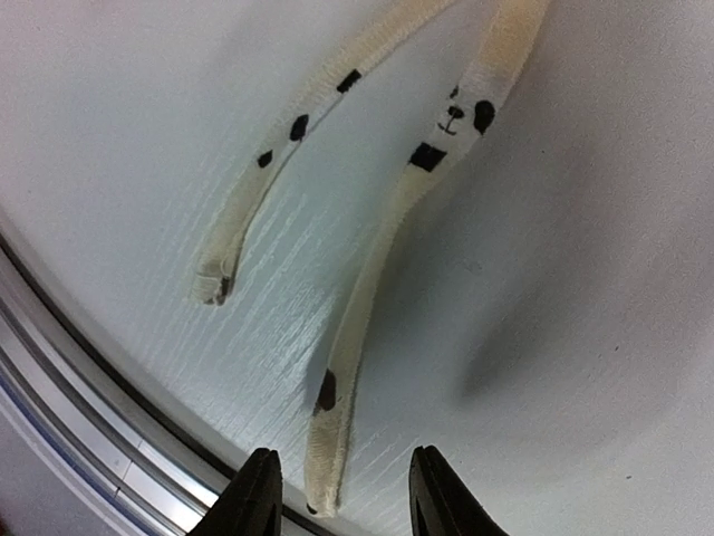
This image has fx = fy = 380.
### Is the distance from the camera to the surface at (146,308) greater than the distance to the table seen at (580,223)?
Yes.

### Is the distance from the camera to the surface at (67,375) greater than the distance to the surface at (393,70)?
Yes.

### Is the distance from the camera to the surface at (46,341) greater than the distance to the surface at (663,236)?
Yes.

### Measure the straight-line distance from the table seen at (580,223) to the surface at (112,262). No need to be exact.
6 in.

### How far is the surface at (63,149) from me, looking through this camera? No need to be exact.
4 in.

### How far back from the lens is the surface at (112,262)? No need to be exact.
4 in.

